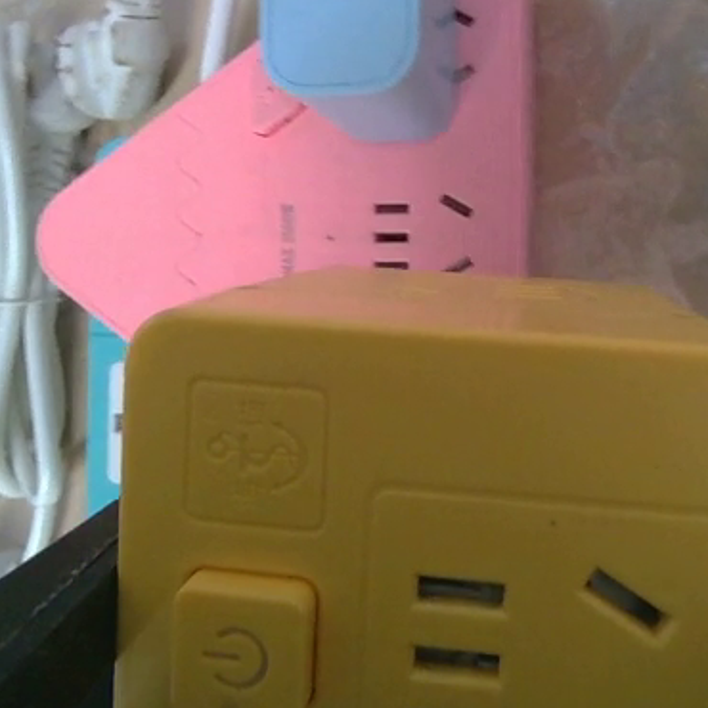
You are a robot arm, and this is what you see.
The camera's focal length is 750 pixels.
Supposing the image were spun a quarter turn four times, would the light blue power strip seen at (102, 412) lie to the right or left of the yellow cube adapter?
left

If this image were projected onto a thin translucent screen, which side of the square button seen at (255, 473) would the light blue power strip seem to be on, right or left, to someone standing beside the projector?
left

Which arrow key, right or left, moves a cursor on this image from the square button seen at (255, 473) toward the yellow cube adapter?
right

